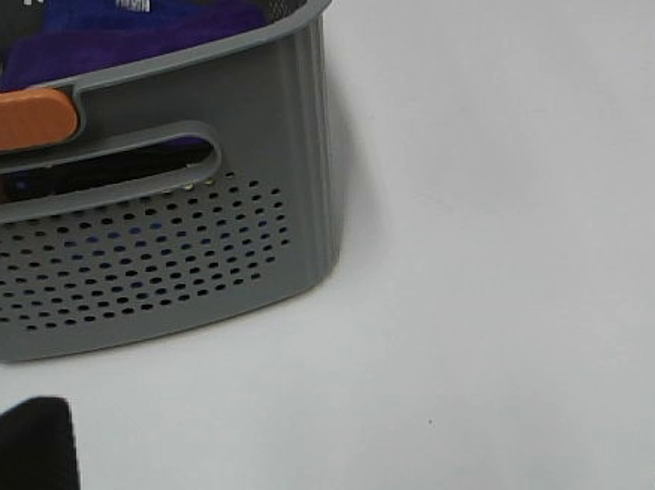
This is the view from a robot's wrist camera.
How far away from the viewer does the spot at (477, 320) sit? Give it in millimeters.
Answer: 397 mm
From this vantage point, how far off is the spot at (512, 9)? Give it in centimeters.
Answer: 58.8 cm
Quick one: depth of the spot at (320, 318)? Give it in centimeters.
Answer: 40.8 cm
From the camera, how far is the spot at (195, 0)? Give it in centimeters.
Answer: 55.4 cm
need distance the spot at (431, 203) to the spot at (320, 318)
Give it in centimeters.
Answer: 10.7 cm
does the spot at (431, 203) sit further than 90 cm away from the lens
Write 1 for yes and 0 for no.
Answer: 0
